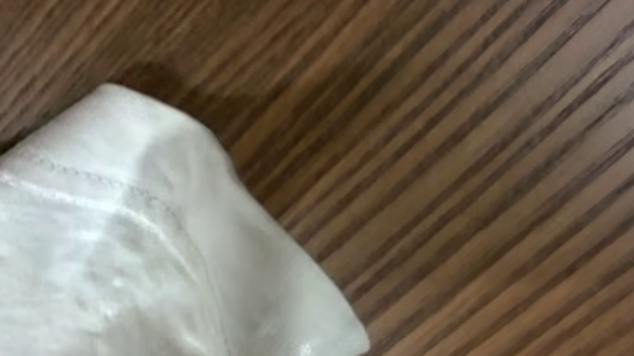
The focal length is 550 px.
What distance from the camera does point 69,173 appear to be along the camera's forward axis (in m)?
0.108

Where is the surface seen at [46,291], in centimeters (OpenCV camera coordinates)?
(-6.0, 2.5, 11.4)

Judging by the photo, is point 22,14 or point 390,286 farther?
point 390,286

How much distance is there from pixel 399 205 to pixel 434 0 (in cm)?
4.2

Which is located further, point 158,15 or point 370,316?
point 370,316

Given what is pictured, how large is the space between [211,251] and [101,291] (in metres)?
0.027

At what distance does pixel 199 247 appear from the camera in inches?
4.44

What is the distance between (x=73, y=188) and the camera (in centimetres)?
10.9

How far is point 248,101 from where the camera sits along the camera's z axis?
0.113m

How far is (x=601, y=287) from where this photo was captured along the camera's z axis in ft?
0.423

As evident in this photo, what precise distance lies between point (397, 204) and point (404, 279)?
1.8 cm

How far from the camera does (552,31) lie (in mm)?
112

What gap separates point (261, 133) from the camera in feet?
0.376

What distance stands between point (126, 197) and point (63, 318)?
0.109ft

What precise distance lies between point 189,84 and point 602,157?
87 mm

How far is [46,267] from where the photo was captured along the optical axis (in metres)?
0.112

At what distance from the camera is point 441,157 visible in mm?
118

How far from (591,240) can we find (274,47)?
3.16 inches

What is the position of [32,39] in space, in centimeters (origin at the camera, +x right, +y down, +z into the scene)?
(-5.8, -2.8, 10.6)

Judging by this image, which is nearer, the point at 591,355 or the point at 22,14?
the point at 22,14

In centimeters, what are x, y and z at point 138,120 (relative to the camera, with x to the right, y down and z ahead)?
(-3.6, -1.2, 10.8)
